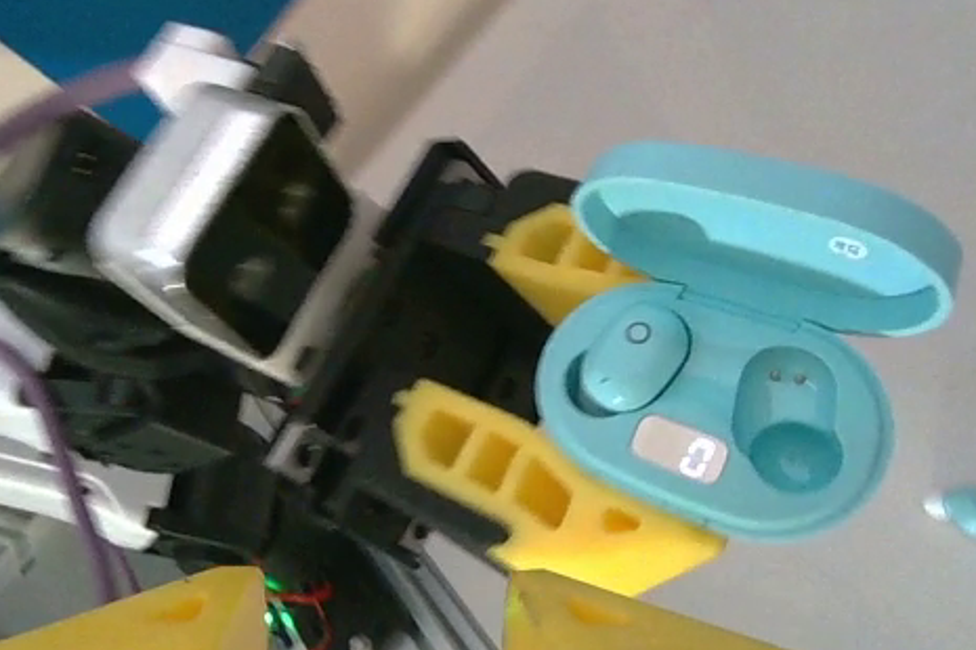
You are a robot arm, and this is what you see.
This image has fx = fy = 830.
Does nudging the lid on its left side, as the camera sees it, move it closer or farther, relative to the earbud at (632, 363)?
Farther.
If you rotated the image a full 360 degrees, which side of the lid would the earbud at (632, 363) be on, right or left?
Left.
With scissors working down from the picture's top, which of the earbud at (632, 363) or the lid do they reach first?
The lid.
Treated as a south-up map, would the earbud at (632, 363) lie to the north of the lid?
Yes.
